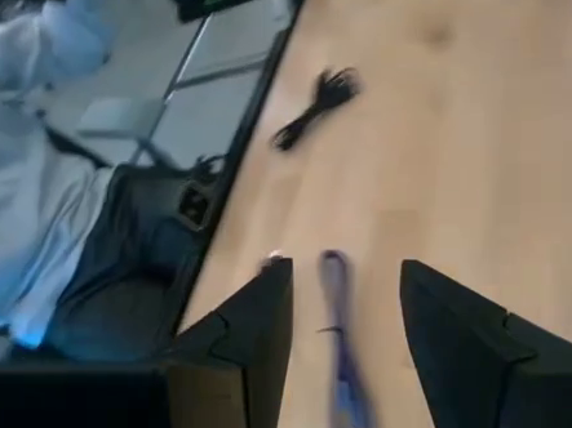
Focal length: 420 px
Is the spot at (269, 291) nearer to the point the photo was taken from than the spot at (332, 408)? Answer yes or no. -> yes
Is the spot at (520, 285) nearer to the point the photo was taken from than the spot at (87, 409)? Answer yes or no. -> no
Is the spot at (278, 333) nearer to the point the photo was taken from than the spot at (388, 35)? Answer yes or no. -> yes
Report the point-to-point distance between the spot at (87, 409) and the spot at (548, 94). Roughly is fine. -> 0.40 meters
